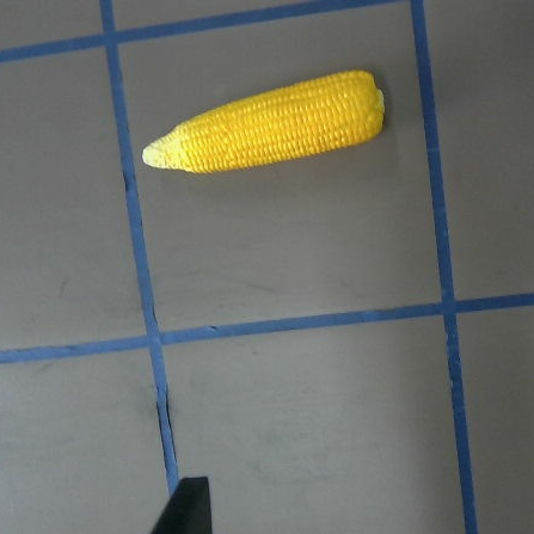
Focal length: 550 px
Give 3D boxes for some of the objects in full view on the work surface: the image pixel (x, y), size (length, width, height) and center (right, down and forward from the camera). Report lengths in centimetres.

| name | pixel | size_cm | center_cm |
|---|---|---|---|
| yellow corn cob | [329, 112] | [17.5, 4.8, 4.7] | [-0.3, -9.8, 41.4] |

